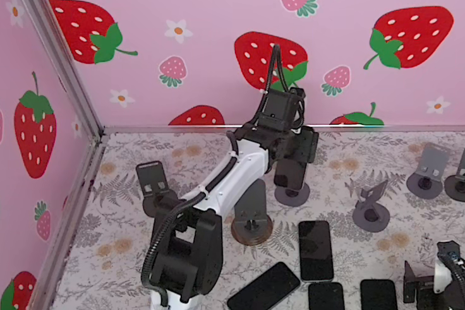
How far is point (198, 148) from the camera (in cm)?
120.3
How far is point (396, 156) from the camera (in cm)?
118.2
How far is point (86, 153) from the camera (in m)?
1.243
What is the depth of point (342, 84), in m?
1.173
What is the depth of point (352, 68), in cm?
113.5
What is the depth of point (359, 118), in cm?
124.6
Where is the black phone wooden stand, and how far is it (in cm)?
(277, 281), 95.2 cm
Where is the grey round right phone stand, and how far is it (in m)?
(426, 181), 1.104 m
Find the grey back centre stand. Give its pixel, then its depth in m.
(298, 196), 1.106 m
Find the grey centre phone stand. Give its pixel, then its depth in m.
(369, 213), 1.043 m
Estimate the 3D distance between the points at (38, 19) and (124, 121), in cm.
34.0
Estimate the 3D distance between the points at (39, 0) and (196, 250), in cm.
69.4
